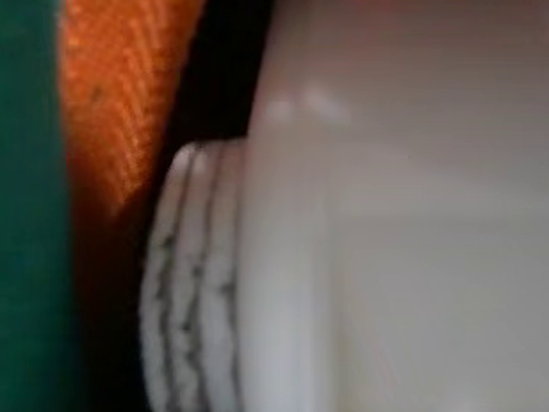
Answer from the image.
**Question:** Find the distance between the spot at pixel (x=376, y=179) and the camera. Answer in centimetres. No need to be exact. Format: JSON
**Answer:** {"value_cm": 7}

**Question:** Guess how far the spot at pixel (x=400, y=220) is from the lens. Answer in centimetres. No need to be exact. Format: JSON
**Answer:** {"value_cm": 7}

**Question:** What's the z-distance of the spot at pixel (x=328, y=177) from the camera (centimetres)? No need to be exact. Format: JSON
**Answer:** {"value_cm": 7}

